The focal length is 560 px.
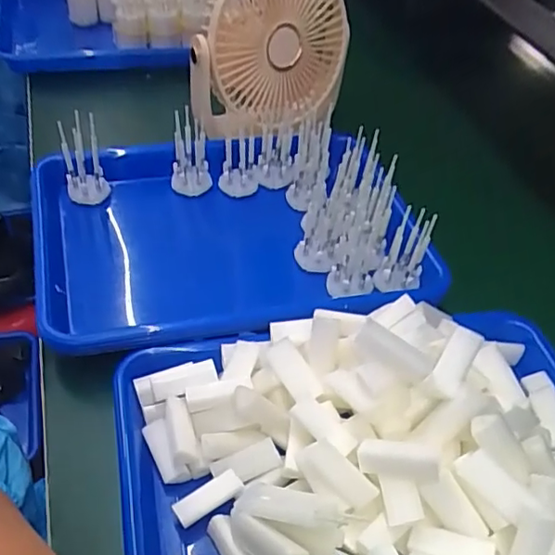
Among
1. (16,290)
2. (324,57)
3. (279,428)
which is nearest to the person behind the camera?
(279,428)

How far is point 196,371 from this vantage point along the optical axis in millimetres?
380

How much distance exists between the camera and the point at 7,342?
2.705 ft

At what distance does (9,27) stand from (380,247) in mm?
693

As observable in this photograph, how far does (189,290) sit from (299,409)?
28.9cm

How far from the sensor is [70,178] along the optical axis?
21.44 inches

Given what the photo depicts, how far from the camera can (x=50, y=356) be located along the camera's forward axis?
1.340ft

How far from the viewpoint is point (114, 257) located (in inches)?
19.72

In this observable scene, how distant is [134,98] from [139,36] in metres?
0.074

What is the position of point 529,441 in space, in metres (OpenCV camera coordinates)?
(0.152, 0.102, 0.342)

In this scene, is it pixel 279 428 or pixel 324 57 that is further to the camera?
pixel 324 57

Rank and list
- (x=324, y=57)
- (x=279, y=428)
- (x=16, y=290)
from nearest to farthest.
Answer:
1. (x=279, y=428)
2. (x=324, y=57)
3. (x=16, y=290)

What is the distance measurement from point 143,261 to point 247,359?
0.253 metres

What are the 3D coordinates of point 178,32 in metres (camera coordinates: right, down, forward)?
(-0.128, -0.292, 0.782)

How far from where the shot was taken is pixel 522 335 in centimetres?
46.3

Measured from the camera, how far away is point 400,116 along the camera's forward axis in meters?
1.088

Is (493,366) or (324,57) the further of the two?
(324,57)

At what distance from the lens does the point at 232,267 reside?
602 millimetres

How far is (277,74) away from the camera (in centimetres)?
61.9

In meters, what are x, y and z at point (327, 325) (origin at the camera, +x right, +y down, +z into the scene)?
(0.033, 0.036, 0.395)

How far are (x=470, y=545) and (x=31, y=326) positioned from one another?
0.796 m

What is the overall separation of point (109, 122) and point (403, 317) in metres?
0.539
